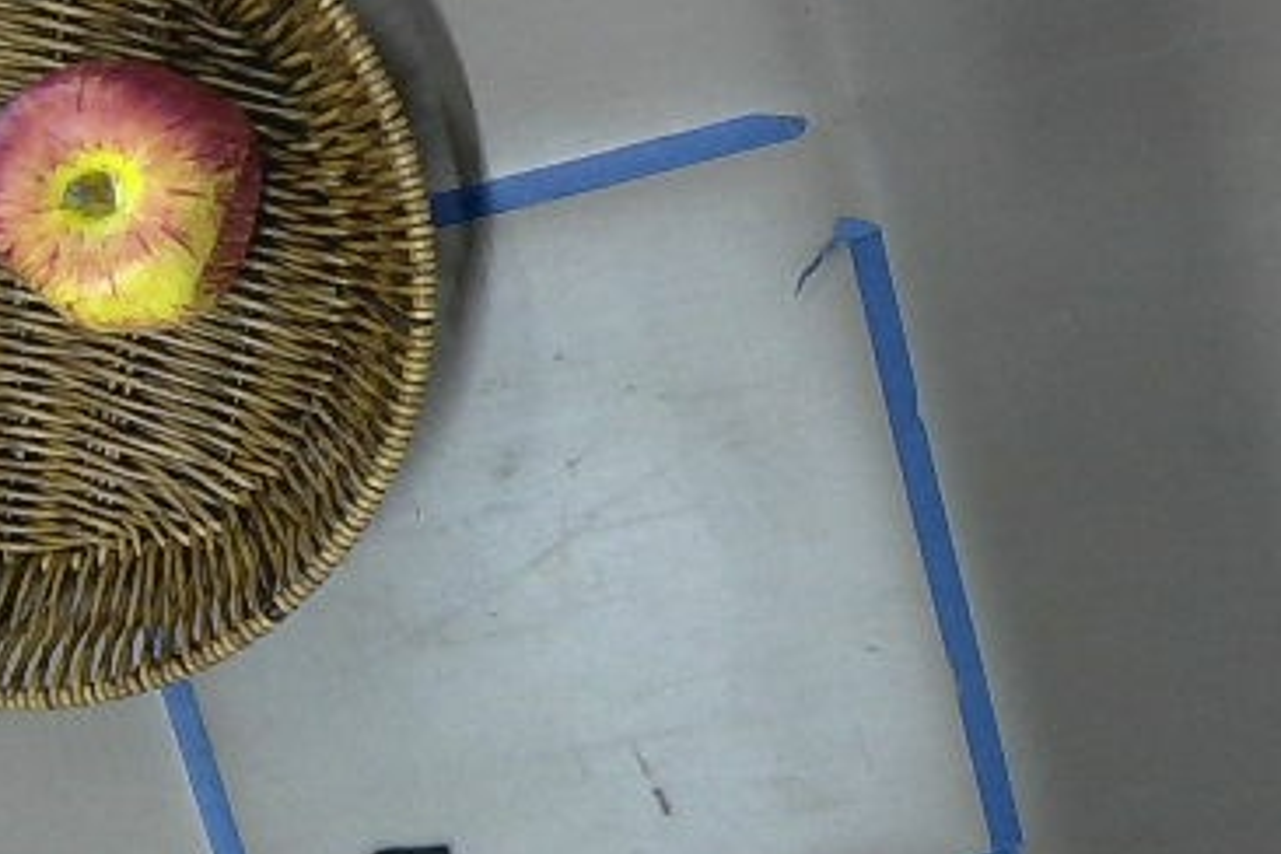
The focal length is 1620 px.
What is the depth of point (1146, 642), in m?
0.479
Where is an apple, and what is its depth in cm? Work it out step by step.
Position in the image: (120, 176)
Endpoints: (84, 322), (149, 64)
Apparent size = sqrt((149 - 84)^2 + (322 - 64)^2) = 266 px
True size ≈ 6.6 cm
Distance from the camera = focal length * true size / apparent size = 1620 * 6.6 / 266 = 40.2 cm
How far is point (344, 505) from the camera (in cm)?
45.0
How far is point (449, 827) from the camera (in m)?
0.493
